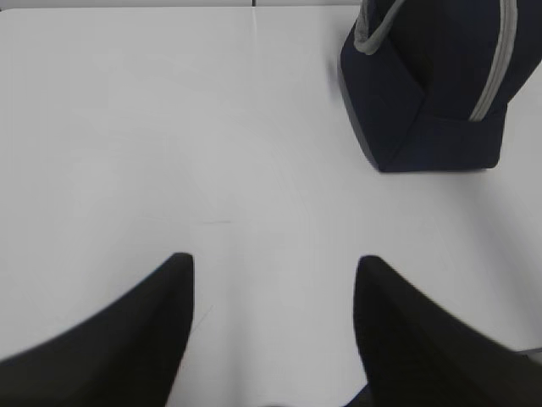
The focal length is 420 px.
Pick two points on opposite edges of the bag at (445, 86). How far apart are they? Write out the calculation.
True size ≈ 21.6 cm
Endpoints: (345, 86), (522, 86)
Apparent size = 522 - 345 = 177 px
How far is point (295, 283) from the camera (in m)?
0.388
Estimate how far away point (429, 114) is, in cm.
42.8
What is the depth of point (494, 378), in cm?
6.2
